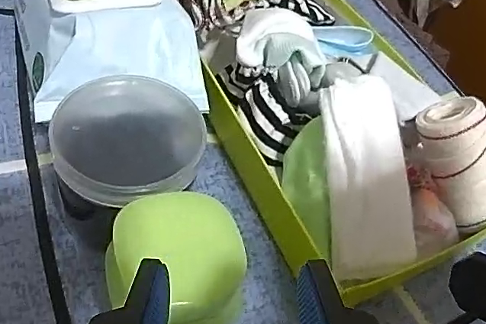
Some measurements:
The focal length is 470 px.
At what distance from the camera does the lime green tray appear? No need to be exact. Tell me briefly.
226 millimeters.
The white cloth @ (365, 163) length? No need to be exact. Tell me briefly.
About 103 millimeters.
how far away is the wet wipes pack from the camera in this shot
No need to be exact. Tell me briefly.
Roughly 234 millimeters.
